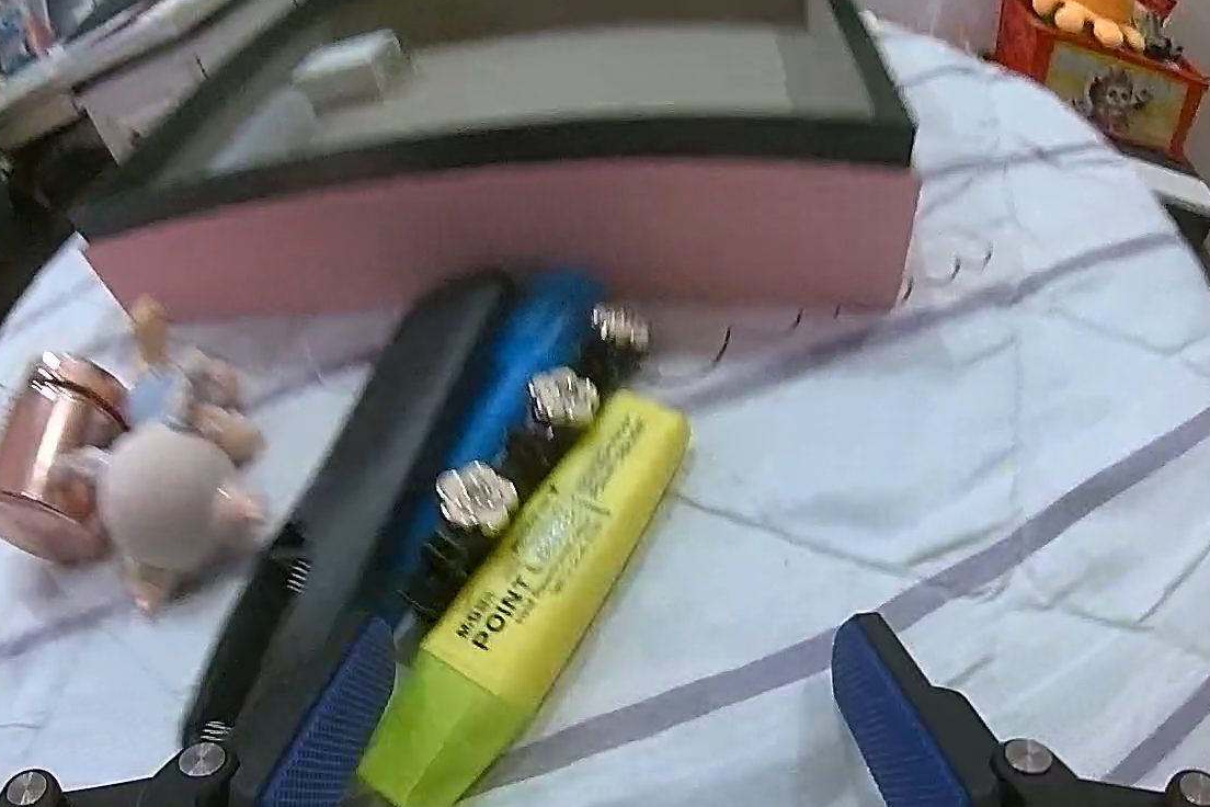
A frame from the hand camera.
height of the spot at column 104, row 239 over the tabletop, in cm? 4 centimeters
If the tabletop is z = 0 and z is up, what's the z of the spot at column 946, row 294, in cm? 0 centimeters
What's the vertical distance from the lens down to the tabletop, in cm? 13 centimeters
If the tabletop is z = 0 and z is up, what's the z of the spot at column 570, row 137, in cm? 5 centimeters
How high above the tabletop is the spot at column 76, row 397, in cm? 3 centimeters
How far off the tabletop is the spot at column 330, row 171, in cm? 5 centimeters
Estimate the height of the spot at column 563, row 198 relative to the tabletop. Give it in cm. 3 centimeters
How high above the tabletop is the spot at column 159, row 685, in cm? 0 centimeters
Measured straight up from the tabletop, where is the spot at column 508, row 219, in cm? 3 centimeters
